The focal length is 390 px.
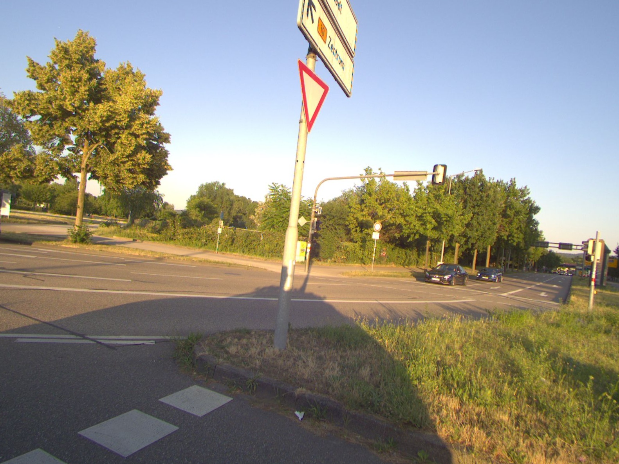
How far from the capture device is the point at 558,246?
248ft

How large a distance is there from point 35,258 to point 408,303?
1281 cm

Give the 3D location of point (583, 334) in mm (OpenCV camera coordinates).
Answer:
(6327, 2276, 8987)

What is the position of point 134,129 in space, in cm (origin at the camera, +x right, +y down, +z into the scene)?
(-841, -473, 1853)

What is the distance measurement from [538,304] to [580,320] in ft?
30.7

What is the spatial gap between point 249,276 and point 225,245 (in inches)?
583

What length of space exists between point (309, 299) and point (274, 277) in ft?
21.5

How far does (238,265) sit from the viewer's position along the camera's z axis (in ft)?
66.6

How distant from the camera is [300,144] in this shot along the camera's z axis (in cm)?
480

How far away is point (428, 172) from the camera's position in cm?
1908

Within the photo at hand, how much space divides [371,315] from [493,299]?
476 inches

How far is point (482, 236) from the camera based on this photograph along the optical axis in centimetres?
4792

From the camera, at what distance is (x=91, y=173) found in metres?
22.1

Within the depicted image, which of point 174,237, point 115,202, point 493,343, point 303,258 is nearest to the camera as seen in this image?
point 493,343

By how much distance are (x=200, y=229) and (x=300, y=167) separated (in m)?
27.8

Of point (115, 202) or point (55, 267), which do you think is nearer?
point (55, 267)

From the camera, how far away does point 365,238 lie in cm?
3438

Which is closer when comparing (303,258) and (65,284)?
(65,284)

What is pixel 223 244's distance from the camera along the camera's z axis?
101ft

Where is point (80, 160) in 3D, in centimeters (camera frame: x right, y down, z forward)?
(-1286, -383, 2154)

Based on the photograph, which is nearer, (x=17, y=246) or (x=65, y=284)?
(x=65, y=284)

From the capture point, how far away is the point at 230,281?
1355cm

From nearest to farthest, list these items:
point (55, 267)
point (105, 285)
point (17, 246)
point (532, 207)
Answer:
1. point (105, 285)
2. point (55, 267)
3. point (17, 246)
4. point (532, 207)
